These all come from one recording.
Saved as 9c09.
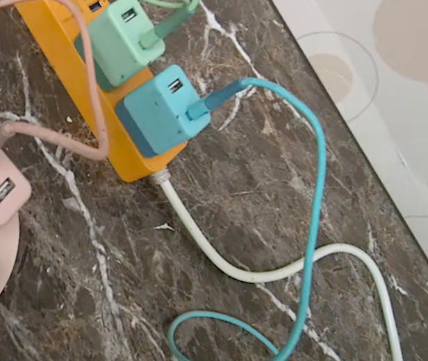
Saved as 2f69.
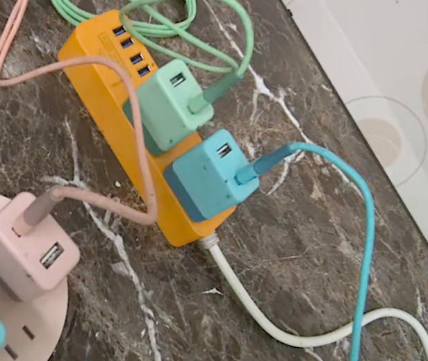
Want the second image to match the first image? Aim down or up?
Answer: down
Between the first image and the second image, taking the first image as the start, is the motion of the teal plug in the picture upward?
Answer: no
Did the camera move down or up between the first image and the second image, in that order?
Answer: up
